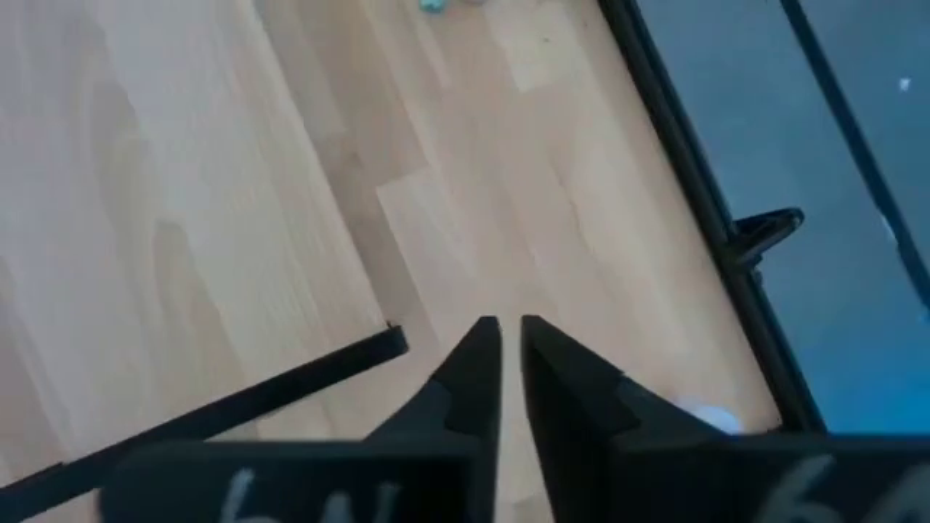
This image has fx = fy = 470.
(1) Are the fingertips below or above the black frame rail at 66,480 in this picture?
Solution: above
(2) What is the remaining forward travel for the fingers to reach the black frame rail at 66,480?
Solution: 1.5 cm
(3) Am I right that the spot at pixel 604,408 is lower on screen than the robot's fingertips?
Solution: yes
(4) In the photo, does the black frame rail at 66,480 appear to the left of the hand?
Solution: yes
